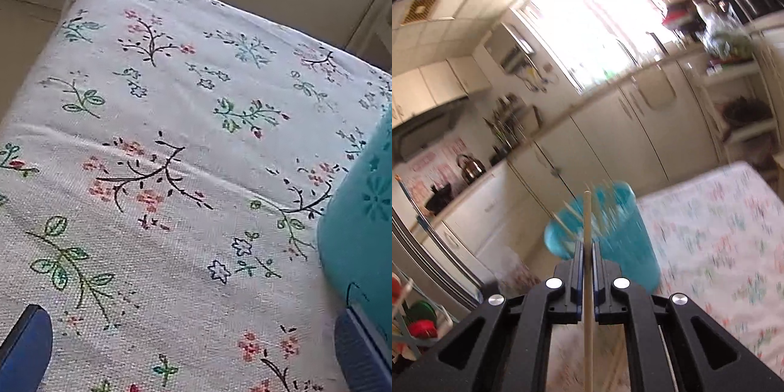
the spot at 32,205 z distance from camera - 15.1 centimeters
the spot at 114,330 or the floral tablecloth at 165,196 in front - the spot at 114,330
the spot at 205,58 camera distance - 26.6 centimeters
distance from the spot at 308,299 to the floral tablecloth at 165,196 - 7.3 centimeters
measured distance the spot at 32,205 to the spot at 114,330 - 5.5 centimeters
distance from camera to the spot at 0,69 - 84.2 centimeters
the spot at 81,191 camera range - 16.3 centimeters
